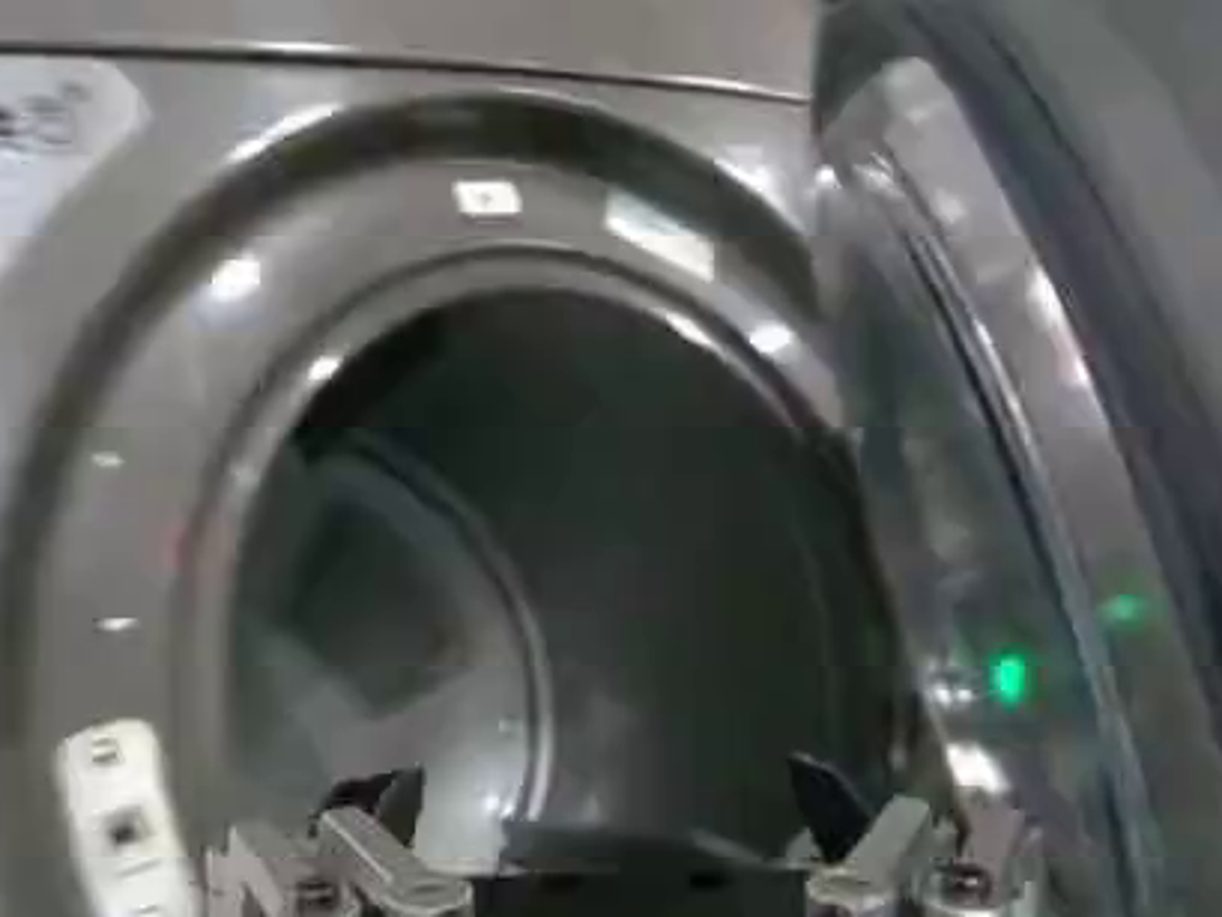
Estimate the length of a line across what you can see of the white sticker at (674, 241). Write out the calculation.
True span ~ 6.7 cm
Endpoints: (607, 208), (712, 260)
Apparent span = sqrt((712 - 607)**2 + (260 - 208)**2) = 117 px
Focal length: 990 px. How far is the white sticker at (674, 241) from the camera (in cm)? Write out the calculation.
Distance from the camera = focal length * true span / apparent span = 990 * 6.7 / 117 = 56.7 cm
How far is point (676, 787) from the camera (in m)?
0.539
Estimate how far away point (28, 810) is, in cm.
34.2
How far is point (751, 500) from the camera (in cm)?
57.4
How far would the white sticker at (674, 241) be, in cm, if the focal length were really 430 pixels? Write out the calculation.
Distance from the camera = focal length * true span / apparent span = 430 * 6.7 / 117 = 24.6 cm
